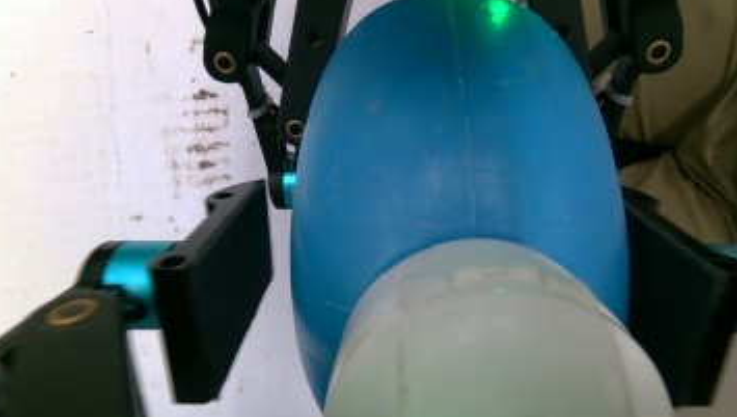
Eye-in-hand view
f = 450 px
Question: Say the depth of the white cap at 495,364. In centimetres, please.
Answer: About 5.1 cm.

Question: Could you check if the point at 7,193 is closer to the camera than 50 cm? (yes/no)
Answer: Yes.

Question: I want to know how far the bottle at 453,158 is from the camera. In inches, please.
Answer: Maybe 2.5 in.

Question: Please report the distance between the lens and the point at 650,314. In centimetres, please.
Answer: About 7.8 cm.

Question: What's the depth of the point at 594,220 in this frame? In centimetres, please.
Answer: The point at 594,220 sits about 6.7 cm away.

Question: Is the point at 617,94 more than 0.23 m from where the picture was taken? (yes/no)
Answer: No.

